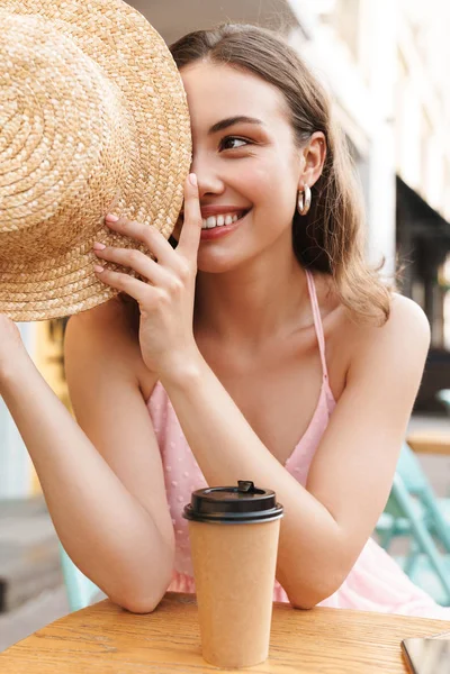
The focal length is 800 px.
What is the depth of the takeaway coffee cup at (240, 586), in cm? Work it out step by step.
Endpoints: (228, 486), (251, 666)
Real span ≈ 20.2 cm
Span in pixels = sqrt((251 - 228)^2 + (666 - 486)^2) = 181 px
Depth = focal length * real span / span in pixels = 800 * 20.2 / 181 = 89.3 cm
